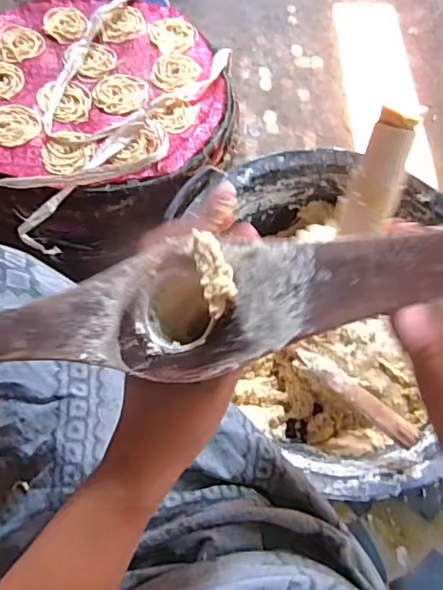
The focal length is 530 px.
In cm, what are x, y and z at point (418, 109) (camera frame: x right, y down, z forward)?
(36.2, -34.1, 92.7)

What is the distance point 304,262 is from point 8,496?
33.5 centimetres

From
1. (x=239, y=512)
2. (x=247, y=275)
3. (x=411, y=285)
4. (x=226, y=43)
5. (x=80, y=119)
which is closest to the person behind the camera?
(x=411, y=285)

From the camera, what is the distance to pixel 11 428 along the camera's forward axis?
421 mm

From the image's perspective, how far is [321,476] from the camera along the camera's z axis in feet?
1.893

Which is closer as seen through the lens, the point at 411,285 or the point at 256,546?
the point at 411,285

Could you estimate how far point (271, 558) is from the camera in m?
0.407

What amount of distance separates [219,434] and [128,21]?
2.106 ft

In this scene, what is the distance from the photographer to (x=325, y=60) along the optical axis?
945mm

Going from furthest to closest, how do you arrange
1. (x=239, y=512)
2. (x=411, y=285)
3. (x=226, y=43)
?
(x=226, y=43) > (x=239, y=512) > (x=411, y=285)

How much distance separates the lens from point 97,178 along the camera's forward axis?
640 millimetres

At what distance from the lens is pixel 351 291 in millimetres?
216

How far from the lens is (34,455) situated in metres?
0.421

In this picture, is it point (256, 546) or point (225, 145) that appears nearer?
point (256, 546)

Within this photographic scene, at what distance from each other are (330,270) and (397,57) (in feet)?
2.982

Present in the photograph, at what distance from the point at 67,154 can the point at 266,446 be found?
1.509 ft

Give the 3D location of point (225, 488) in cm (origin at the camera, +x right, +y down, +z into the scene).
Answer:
(0.4, 15.5, 44.6)

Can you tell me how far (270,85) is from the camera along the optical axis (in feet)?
3.058

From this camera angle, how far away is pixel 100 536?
0.269 m

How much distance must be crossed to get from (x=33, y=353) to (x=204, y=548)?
225 mm

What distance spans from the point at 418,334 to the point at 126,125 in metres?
0.494

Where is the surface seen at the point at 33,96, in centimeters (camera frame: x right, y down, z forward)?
(-26.6, -28.2, 72.1)

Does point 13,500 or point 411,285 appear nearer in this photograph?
point 411,285
